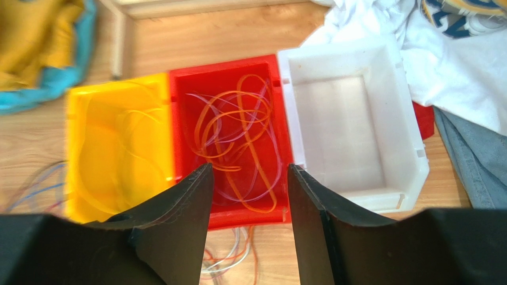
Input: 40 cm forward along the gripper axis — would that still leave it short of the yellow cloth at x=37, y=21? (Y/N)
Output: N.
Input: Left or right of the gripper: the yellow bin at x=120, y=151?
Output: Pretty sure it's left.
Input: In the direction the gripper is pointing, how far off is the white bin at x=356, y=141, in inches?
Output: That'd be 4.7 in.
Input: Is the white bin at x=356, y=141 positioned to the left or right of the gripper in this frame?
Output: The answer is right.
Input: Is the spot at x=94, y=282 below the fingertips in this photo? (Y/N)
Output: Y.
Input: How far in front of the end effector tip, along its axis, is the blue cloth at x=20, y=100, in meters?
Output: Looks like 0.175 m.
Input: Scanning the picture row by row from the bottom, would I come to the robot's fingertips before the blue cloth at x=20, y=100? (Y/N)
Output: Y.
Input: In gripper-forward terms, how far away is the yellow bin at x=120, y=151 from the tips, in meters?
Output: 0.128 m along the approach axis.
